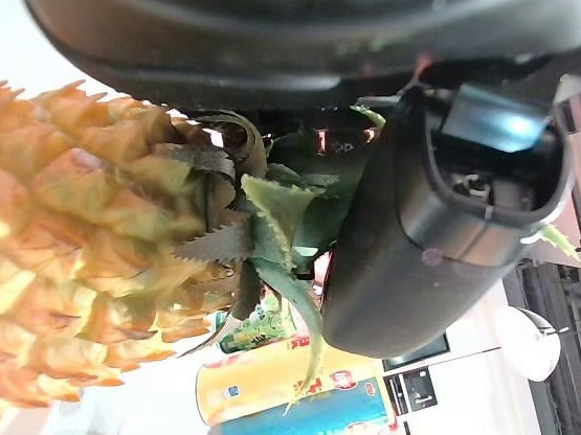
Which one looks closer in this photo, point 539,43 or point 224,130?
point 539,43

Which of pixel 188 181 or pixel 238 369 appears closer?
pixel 188 181

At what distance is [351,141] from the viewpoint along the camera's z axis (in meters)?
0.085

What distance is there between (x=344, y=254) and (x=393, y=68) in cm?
4.2

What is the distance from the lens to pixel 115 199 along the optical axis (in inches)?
2.98

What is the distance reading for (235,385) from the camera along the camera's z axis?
12.89 inches

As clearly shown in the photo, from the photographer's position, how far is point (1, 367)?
82 mm

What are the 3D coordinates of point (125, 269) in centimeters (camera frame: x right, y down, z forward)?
(-3.9, 1.2, 7.8)

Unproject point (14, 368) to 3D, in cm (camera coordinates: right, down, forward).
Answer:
(-6.8, 3.7, 8.3)

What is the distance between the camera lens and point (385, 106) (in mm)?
61

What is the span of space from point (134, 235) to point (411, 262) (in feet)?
0.207

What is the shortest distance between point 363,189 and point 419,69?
2.5 centimetres

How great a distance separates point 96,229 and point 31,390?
0.051 m

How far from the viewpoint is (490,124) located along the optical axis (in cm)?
4.8

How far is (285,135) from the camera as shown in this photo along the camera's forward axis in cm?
10.2

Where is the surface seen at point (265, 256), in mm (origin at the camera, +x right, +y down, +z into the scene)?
(-7, 11, 92)

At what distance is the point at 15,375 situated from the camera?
8.4cm

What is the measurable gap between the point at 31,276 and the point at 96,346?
0.026m

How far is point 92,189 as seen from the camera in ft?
0.243

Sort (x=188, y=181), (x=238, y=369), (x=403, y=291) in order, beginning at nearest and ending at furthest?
1. (x=403, y=291)
2. (x=188, y=181)
3. (x=238, y=369)

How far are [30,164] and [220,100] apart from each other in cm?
4.8

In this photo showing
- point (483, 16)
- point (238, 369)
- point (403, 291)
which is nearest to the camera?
point (483, 16)

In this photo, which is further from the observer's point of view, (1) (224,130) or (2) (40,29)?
(1) (224,130)
